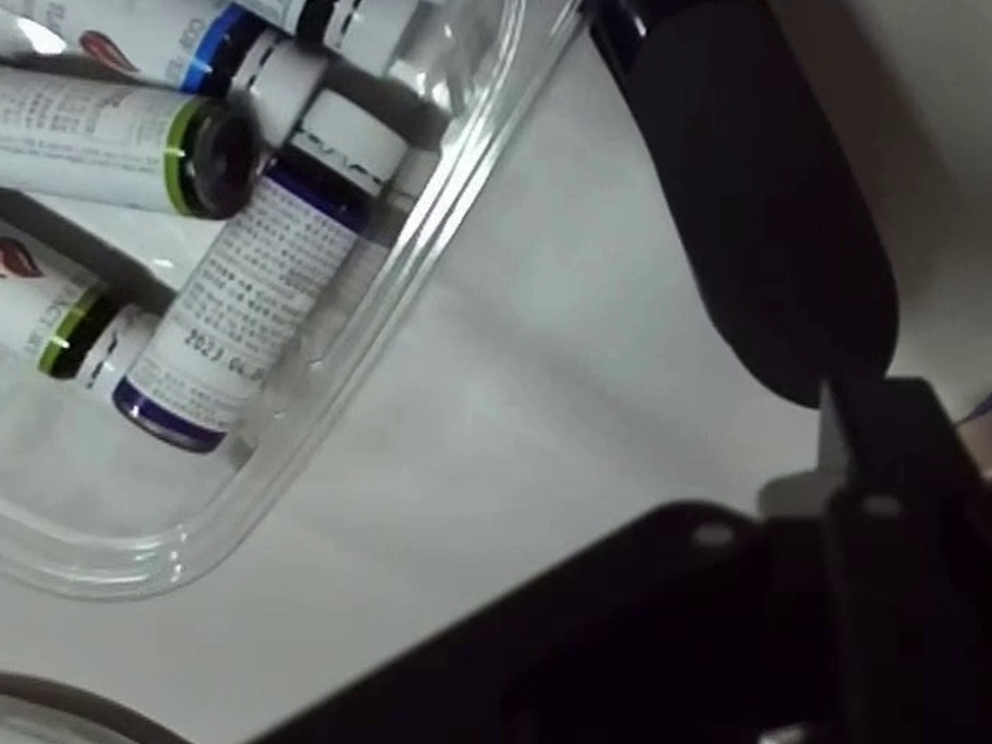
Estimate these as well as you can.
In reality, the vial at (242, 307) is 2 cm wide.
